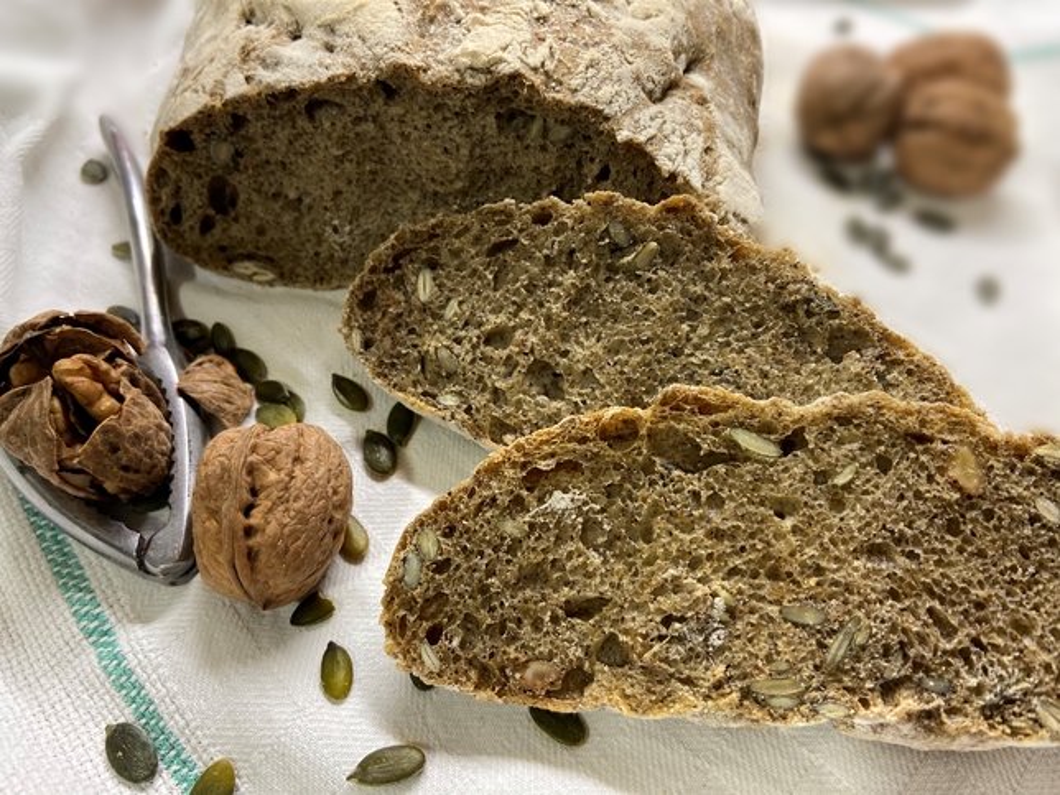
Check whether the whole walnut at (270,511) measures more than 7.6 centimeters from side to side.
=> No.
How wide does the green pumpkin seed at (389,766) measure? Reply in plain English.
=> Looks like 0.7 centimeters.
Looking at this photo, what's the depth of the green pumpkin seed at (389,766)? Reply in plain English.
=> I'd estimate 28.4 centimeters.
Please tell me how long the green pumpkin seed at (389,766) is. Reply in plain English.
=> around 1.6 centimeters
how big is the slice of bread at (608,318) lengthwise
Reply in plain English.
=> I'd guess 13.4 centimeters.
